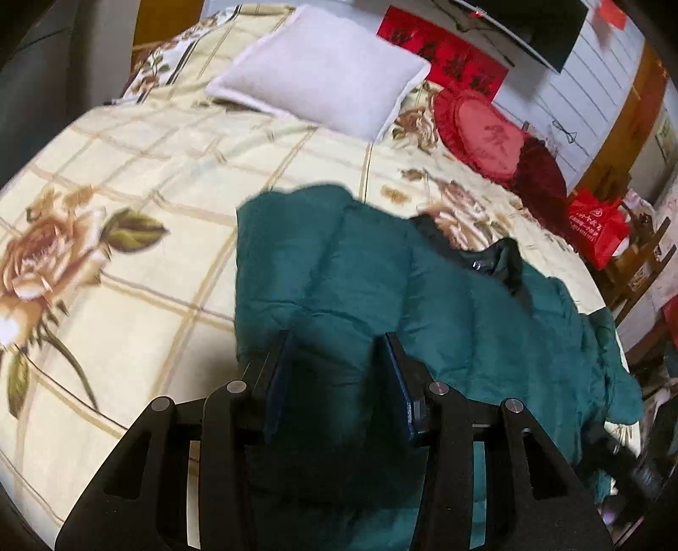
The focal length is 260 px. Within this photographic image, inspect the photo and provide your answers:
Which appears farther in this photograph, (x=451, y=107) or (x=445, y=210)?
(x=451, y=107)

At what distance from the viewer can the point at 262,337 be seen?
0.373 feet

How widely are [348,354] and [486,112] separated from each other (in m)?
0.99

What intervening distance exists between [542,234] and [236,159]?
696 millimetres

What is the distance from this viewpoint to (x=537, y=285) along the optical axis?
0.27 meters

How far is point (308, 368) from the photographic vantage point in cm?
10.9

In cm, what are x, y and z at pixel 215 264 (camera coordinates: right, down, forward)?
(-9.4, -1.0, 18.9)

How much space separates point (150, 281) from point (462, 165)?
0.84 m

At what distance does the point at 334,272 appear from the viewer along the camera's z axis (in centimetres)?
13.7

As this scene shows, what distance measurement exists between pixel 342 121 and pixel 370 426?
51.8cm

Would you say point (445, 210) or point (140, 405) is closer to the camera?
point (140, 405)

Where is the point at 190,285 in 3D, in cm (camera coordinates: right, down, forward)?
(-10.7, 0.5, 17.1)

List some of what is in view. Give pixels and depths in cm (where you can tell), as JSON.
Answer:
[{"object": "white pillow", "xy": [322, 71], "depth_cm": 40.7}, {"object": "bed cover", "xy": [126, 178], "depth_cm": 21.4}, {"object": "large dark teal puffer jacket", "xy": [424, 304], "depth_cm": 14.0}, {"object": "red heart cushion", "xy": [483, 136], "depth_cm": 69.3}, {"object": "red bag", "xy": [597, 229]}]

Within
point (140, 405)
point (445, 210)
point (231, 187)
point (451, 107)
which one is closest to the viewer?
point (140, 405)

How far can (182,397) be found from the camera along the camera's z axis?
12.4 centimetres

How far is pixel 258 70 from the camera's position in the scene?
38.5 cm

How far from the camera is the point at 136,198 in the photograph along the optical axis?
0.20 m

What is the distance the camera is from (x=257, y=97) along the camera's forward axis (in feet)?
1.37
